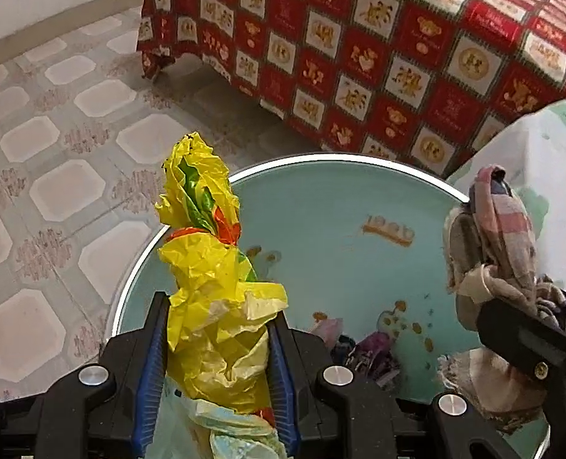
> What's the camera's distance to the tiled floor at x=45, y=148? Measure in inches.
about 39.0 in
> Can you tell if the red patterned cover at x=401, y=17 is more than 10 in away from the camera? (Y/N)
Y
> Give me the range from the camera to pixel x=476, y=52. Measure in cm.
about 50.7 cm
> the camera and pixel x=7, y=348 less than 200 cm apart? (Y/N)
Y
